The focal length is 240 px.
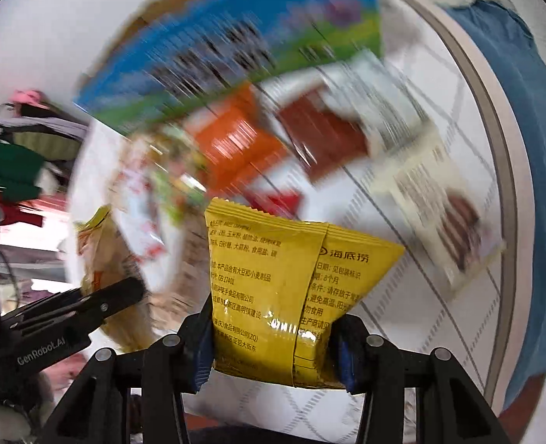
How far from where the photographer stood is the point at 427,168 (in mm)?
139

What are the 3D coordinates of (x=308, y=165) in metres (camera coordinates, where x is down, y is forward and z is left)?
(-0.044, 0.184, -0.028)

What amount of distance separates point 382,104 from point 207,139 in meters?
0.162

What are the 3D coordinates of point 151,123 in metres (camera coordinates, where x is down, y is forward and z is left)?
(-0.130, 0.268, 0.159)

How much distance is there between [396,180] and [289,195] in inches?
3.32

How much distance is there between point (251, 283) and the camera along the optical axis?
0.294 ft

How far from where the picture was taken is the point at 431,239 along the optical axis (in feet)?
0.456

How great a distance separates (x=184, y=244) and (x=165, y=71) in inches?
7.18

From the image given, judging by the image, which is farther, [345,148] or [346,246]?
[345,148]

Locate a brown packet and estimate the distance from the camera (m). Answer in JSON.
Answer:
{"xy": [324, 141], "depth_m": 0.177}

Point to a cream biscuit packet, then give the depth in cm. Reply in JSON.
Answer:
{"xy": [440, 210], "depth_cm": 13.6}

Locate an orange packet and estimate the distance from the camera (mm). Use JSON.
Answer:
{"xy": [235, 144], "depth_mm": 205}

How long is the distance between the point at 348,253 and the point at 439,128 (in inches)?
5.30

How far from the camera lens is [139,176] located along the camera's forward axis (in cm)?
26.6

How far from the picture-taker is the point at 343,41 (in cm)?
17.0

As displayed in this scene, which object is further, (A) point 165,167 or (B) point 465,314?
(A) point 165,167

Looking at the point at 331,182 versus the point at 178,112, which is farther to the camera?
the point at 178,112

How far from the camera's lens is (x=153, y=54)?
0.534 ft

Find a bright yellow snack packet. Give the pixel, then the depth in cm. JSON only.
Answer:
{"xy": [285, 288], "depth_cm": 8.5}

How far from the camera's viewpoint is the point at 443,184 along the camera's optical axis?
0.436 ft

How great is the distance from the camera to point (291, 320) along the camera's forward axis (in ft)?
0.269

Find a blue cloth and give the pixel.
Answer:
(537, 164)
